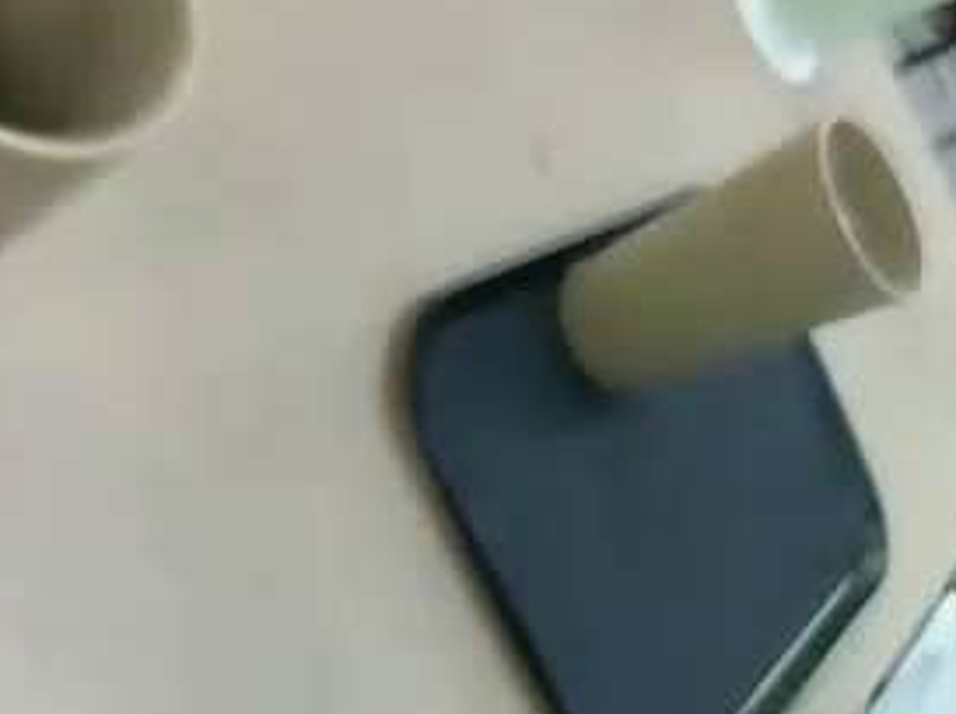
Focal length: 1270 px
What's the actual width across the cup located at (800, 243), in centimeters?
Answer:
I'd put it at 7 cm.
